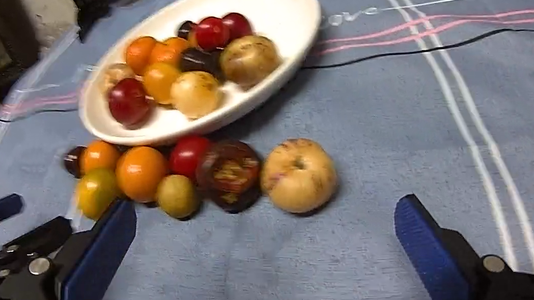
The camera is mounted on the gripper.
### In this picture, how far from the camera is the white plate in centimetres?
32.1 cm

### Ignore everything else; how wide is the red fruit near (210, 31) in centimetres?
2.9 cm

### What's the depth of the red fruit near (210, 31) in this frame in centimetres?
25.3 cm

